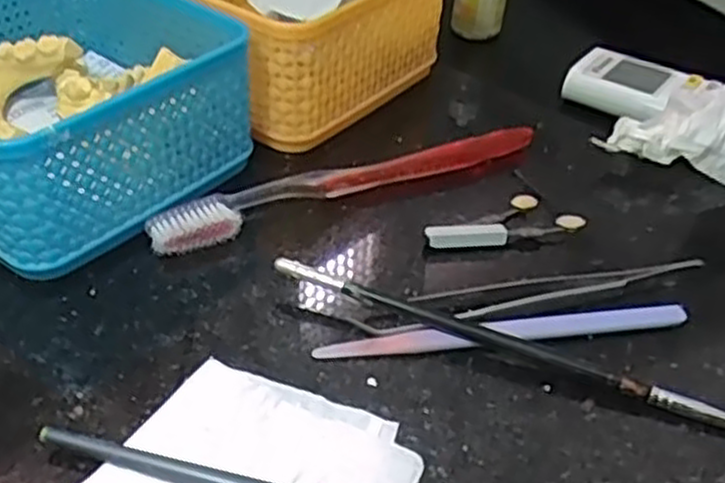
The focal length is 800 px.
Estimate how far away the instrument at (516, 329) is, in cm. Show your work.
Edges: (313, 350), (686, 317)
Real size across the view ≈ 13.8 cm
Size in pixels = √((686 − 313)² + (350 − 317)²) = 374 px
Depth = focal length × real size / size in pixels = 800 × 13.8 / 374 = 29.5 cm
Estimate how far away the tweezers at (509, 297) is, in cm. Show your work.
Edges: (360, 324), (687, 270)
Real size across the view ≈ 12.8 cm
Size in pixels = √((687 − 360)² + (324 − 270)²) = 331 px
Depth = focal length × real size / size in pixels = 800 × 12.8 / 331 = 30.9 cm
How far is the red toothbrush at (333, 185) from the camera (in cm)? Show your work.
Edges: (148, 239), (528, 127)
Real size across the view ≈ 17.6 cm
Size in pixels = √((528 − 148)² + (239 − 127)²) = 396 px
Depth = focal length × real size / size in pixels = 800 × 17.6 / 396 = 35.6 cm
